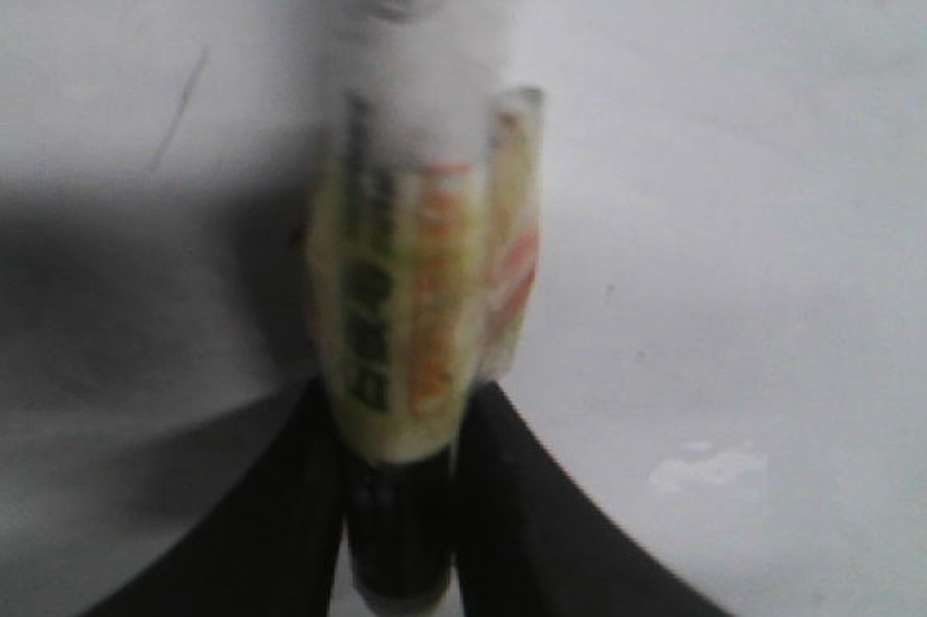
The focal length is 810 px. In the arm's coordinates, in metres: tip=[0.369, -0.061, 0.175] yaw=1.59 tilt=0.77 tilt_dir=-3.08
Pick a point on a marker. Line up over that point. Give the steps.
Marker: pixel (427, 261)
Spot straight below the gripper: (400, 440)
Offset right in the image ≈ 0.002 m
Offset up in the image ≈ 0.010 m
Image right, in the arm's axes = (cos(yaw), sin(yaw)) = (cos(1.59), sin(1.59)) = (-0.019, 1.000)
Image up, in the arm's axes = (-sin(yaw), cos(yaw)) = (-1.000, -0.019)
Move = offset right × image right + offset up × image up = 0.002 × (-0.019, 1.000) + 0.010 × (-1.000, -0.019) = (-0.010, 0.002) m
Goal = tip + move = (0.369, -0.061) + (-0.010, 0.002) = (0.359, -0.059) m
Distance to move = √((-0.010)² + 0.002²) = 0.010 m
Lined up before moving (within 0.02 m)? 0.010 < 0.02, so yes
